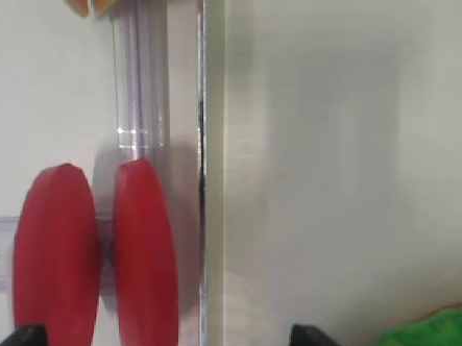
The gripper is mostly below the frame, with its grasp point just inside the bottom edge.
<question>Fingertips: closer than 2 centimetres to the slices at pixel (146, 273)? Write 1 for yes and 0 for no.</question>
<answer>0</answer>
